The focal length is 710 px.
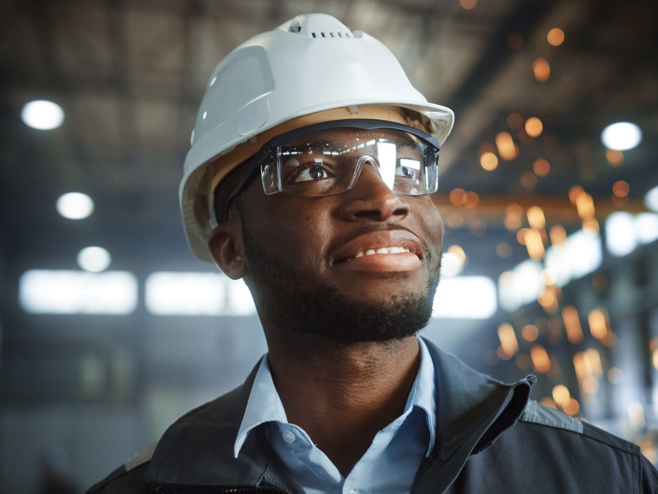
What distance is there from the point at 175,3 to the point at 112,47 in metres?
1.51

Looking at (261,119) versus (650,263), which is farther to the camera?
(650,263)

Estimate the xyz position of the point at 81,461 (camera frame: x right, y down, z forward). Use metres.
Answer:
(-5.51, 4.77, 16.21)

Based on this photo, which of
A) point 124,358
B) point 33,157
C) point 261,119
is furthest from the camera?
point 124,358

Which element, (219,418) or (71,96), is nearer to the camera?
(219,418)

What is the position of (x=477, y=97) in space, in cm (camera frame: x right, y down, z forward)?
(224, -226, 1060)

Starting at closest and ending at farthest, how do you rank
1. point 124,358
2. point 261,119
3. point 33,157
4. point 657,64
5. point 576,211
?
point 261,119, point 576,211, point 657,64, point 33,157, point 124,358

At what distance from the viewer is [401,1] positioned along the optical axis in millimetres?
8805

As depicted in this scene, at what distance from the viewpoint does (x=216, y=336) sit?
18.0m

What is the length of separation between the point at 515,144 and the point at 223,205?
35.7 ft

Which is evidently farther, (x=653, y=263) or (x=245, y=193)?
(x=653, y=263)

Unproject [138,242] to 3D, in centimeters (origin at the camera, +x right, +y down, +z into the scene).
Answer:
(-468, -11, 1787)

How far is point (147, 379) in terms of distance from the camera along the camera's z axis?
700 inches

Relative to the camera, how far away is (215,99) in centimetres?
200

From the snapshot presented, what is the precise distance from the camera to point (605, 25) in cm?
909

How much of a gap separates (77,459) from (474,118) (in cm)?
1159

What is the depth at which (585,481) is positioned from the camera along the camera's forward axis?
1.43m

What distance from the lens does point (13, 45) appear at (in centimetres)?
987

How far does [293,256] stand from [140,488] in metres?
0.63

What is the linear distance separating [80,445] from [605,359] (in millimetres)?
12027

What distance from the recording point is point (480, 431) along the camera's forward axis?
4.61 ft

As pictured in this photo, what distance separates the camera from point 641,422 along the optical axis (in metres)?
12.3

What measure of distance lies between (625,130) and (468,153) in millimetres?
4313
